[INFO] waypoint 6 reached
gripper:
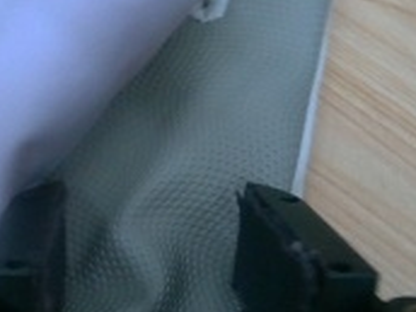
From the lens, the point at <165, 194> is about 9.4 cm away.
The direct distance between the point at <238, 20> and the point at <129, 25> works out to 4.1 cm.
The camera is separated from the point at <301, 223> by 8.5 cm.
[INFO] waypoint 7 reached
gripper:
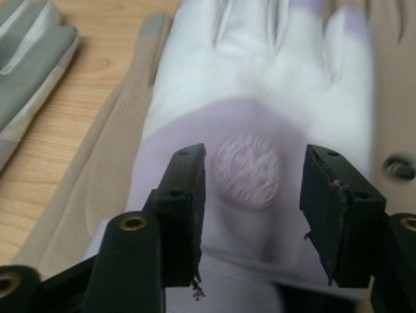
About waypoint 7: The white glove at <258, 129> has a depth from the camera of 12.0 cm.
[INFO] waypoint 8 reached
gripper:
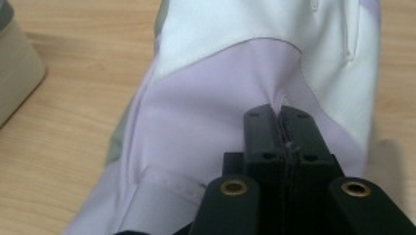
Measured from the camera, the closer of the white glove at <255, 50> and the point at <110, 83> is the white glove at <255, 50>.
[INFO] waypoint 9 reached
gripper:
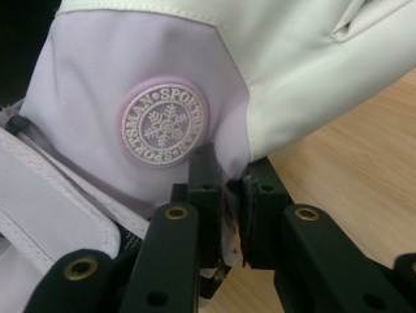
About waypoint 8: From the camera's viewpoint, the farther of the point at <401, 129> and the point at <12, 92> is the point at <12, 92>.
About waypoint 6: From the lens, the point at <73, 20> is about 7.5 cm away.
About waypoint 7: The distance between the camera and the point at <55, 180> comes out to 19.5 cm.
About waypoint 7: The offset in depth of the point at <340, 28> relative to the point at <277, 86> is 2.4 cm.
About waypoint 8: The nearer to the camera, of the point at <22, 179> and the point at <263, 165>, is the point at <263, 165>.
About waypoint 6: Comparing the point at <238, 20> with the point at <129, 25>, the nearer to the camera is the point at <129, 25>.
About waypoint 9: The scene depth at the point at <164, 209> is 7.4 cm.
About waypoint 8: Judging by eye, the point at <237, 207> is 6.4 cm from the camera.
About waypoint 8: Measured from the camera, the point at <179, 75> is 10.8 cm away.
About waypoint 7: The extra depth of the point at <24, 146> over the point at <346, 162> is 12.8 cm.
